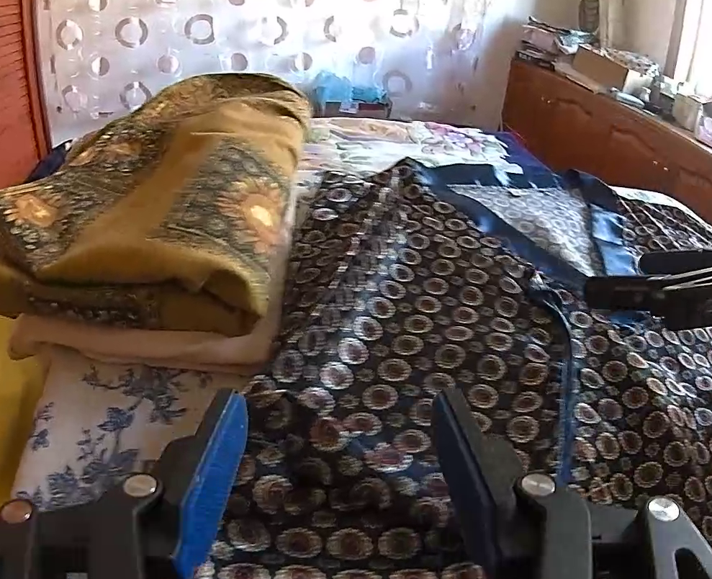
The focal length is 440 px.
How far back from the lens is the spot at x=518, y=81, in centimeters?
approximately 201.4 cm

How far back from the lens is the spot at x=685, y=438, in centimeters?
approximately 18.1 cm

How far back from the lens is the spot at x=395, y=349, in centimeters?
approximately 23.1 cm

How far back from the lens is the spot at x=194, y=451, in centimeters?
approximately 8.5 cm

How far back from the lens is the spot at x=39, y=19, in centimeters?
approximately 129.9 cm

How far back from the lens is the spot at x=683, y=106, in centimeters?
approximately 133.0 cm

